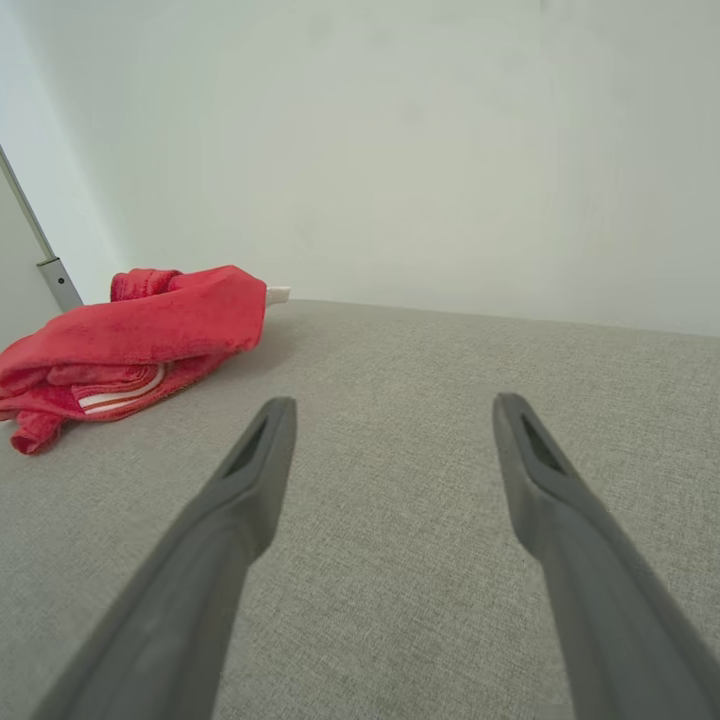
Prompt: Could you tell me the width of the garment (centimetres)?
Response: 8.1

Prompt: Depth estimate for the garment, please. Answer in centimetres.
Response: 35.4

